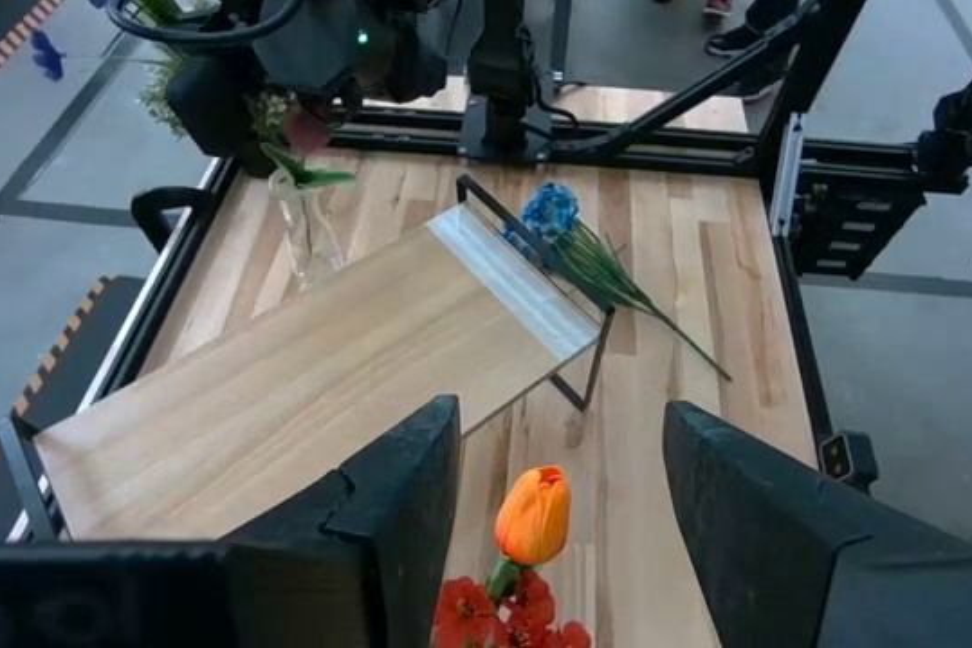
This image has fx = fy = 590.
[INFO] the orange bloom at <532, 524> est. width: 3.0 centimeters
